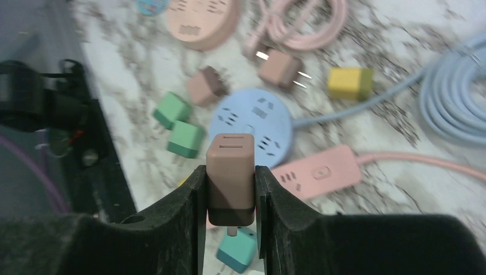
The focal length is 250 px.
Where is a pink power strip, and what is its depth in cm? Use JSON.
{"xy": [314, 172], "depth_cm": 27.5}
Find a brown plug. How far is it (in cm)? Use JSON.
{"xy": [230, 163], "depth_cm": 12.7}
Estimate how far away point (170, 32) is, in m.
0.405
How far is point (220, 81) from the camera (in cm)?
35.0
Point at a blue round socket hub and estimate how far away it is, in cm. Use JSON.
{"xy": [252, 122], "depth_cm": 30.6}
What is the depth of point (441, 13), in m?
0.273
